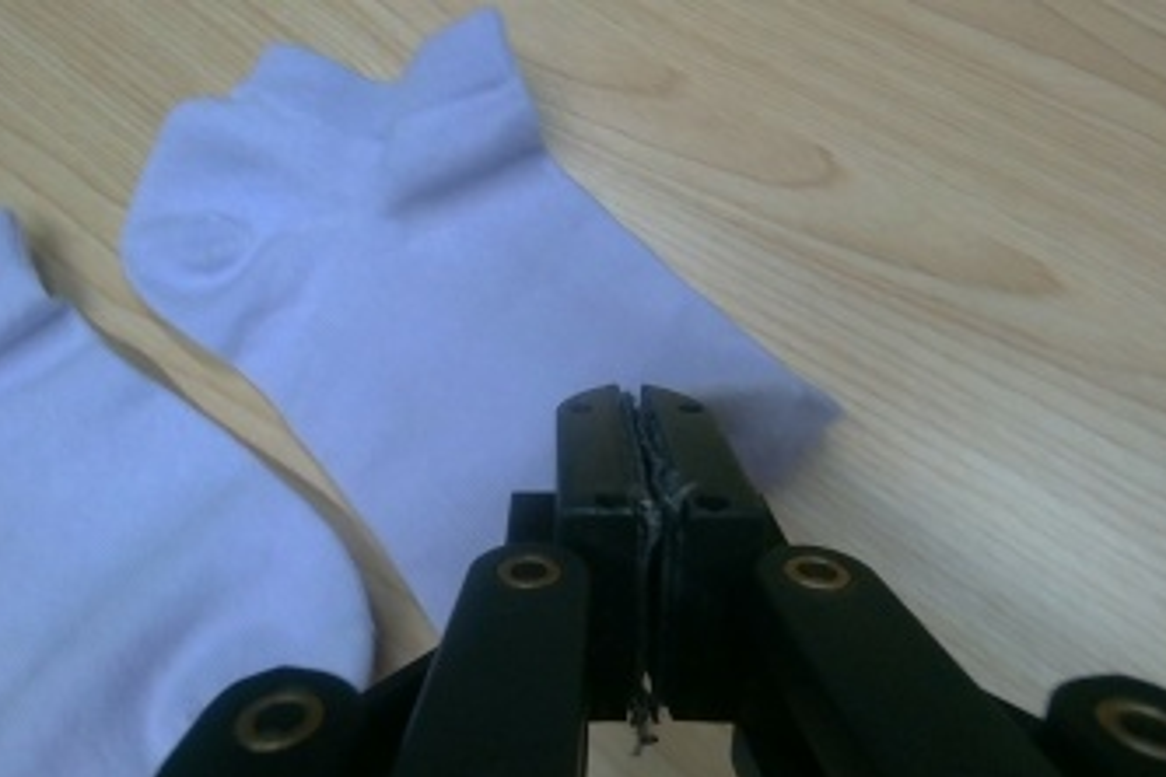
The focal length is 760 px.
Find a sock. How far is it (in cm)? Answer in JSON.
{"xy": [369, 243], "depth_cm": 16.7}
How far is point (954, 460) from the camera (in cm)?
14.8
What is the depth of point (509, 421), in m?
0.16
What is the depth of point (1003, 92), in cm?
16.9
